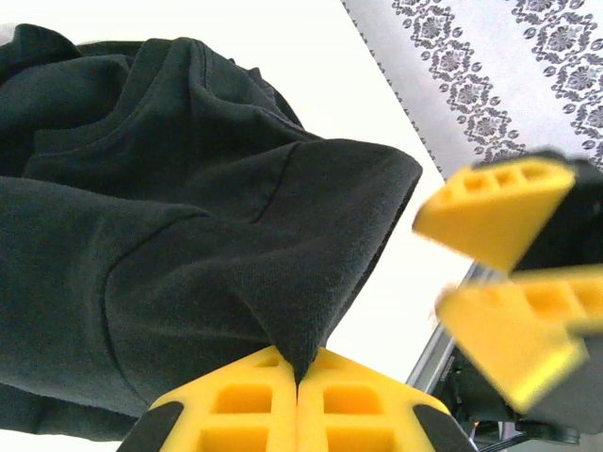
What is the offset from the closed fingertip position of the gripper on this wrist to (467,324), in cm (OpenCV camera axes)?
(5.5, -0.3, 2.6)

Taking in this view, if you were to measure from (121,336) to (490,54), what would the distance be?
2.035ft

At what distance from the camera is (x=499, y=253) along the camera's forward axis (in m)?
0.173

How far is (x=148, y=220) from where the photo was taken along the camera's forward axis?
135 mm

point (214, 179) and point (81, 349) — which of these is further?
point (214, 179)

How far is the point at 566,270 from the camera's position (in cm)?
17.4

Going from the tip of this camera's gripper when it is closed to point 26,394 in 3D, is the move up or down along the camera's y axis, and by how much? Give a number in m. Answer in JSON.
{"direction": "down", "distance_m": 0.057}

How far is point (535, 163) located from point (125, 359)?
179 mm

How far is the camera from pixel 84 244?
14.0 centimetres

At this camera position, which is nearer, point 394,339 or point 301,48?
point 394,339

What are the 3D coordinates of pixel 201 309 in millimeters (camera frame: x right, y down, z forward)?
(-27, 23, 107)

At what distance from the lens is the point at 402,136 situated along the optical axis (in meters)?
0.563

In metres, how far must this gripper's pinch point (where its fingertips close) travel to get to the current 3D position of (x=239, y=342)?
0.020

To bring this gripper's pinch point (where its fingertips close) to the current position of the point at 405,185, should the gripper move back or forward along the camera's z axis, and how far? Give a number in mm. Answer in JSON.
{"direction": "forward", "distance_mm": 30}

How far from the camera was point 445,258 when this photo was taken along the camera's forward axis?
530 millimetres

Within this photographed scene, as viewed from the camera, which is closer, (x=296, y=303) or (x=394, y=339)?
(x=296, y=303)

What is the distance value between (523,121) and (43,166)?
613mm

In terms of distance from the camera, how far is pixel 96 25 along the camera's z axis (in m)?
0.308

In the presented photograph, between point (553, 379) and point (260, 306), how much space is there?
3.53 inches

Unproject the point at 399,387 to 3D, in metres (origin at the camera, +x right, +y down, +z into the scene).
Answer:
(0.020, 0.030, 0.070)

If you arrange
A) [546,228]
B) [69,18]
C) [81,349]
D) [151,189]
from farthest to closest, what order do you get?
[69,18] > [151,189] > [546,228] > [81,349]

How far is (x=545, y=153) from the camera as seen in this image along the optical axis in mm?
165

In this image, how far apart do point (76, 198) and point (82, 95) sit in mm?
127

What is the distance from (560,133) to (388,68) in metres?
0.285

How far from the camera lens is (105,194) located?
222 millimetres

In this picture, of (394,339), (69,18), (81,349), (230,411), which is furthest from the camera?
(394,339)

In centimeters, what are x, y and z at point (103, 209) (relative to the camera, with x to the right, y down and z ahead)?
(-7.5, -0.8, 14.4)
